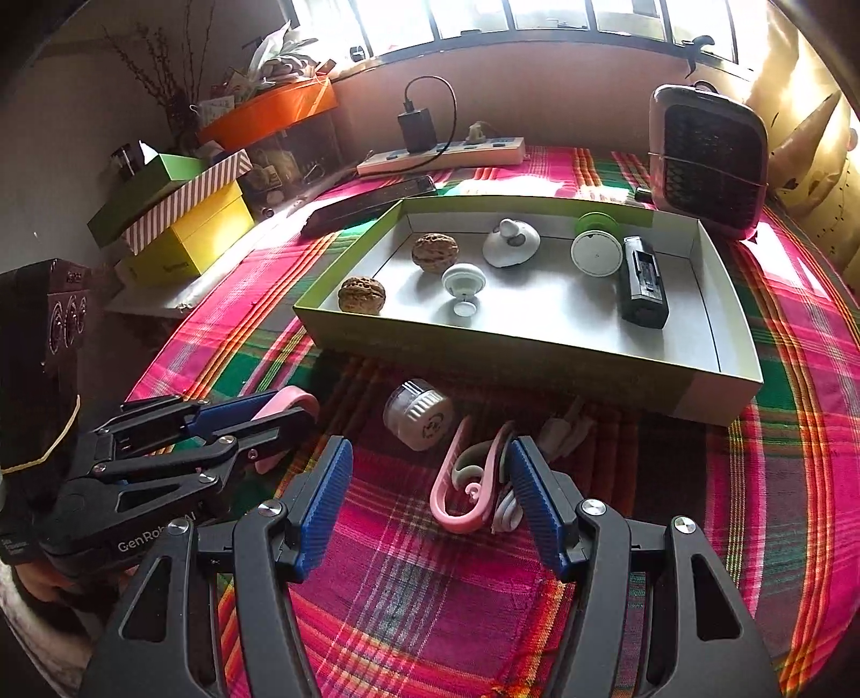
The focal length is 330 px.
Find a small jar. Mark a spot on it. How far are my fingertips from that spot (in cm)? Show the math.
Where the fingertips would meet: at (430, 451), depth ≈ 12.9 cm
Small jar: at (419, 415), depth ≈ 12.6 cm
Ahead = object depth - fingertip depth = 12.6 - 12.9 = -0.3 cm
Right of the fingertips ≈ -0.4 cm
Down from the fingertips ≈ -1.5 cm
Straight-line distance = sqrt(ahead^2 + right^2 + down^2) = sqrt((-0.3)^2 + (-0.4)^2 + (-1.5)^2) = 1.6 cm
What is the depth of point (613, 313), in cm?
16.8
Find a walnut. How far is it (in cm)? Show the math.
Pixel: (434, 253)
Edges: (412, 248), (457, 257)
Size in pixels = sqrt((457 - 412)^2 + (257 - 248)^2) = 46 px
Physical size ≈ 3.1 cm
Distance = focal length * physical size / size in pixels = 330 * 3.1 / 46 = 22.2 cm
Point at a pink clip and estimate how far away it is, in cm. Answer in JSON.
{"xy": [482, 493], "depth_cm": 10.6}
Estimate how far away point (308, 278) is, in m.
0.278
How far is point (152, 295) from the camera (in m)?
0.438
